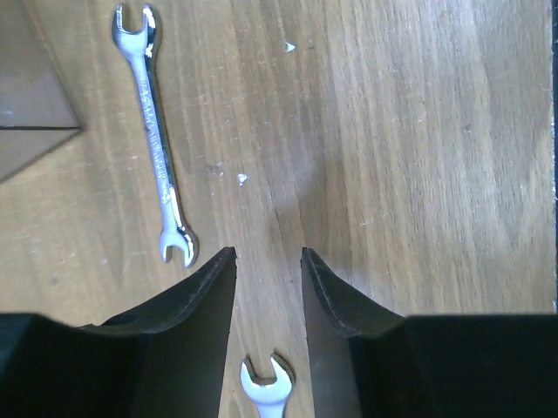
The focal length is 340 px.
Question: Which is the more faraway one, the surface at 334,70 or the surface at 62,271?
Answer: surface at 62,271

Question: From where this photo was taken, how far away is the surface at 386,129, in cm? Just the number.
Answer: 16.4

Question: What's the length of the vector from the surface at 461,104 to the surface at 386,129, in cm? Just the number.
Answer: 3.4

